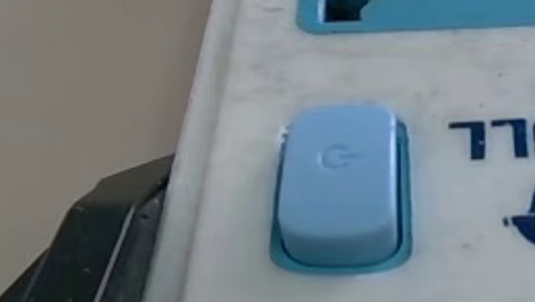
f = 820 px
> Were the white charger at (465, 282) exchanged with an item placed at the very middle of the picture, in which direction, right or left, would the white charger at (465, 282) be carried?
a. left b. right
a
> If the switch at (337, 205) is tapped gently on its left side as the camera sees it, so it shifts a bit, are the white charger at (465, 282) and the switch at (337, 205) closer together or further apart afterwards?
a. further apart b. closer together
b
